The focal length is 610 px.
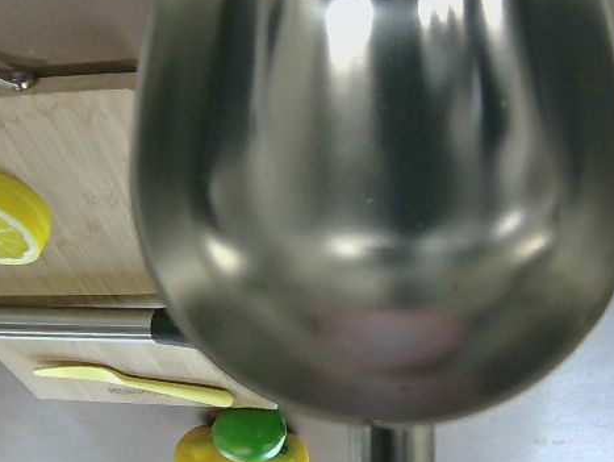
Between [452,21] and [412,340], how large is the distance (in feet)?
0.21

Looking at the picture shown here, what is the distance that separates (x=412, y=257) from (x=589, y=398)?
1.460ft

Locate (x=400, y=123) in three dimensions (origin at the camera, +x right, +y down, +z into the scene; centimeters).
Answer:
(1.8, -2.0, 11.5)

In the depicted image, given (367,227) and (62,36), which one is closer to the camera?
(367,227)

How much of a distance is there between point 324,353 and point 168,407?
53.6cm

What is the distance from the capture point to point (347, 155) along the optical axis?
11.1 centimetres

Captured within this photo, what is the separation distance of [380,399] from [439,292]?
2.1 centimetres

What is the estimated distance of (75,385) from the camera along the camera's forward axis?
55.1 cm

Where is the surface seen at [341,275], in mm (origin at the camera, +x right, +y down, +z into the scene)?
(6, 8, 103)

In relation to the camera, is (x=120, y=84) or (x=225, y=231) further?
(x=120, y=84)

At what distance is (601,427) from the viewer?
1.663 ft

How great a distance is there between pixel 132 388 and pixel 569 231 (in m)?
0.48

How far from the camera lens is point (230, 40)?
0.13m

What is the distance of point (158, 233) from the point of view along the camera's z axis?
123mm

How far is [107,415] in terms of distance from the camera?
0.63m

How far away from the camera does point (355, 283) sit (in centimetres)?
10.3

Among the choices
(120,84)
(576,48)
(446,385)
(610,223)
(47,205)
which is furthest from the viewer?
(47,205)

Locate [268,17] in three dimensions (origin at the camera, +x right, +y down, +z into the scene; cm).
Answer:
(-0.8, -4.4, 12.8)

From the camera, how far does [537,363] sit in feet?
0.41

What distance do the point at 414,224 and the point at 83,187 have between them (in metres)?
0.30

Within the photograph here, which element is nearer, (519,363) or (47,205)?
(519,363)

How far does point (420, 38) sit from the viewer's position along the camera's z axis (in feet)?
0.40

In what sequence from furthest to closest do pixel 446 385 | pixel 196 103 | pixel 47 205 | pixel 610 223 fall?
pixel 47 205 > pixel 610 223 > pixel 196 103 > pixel 446 385
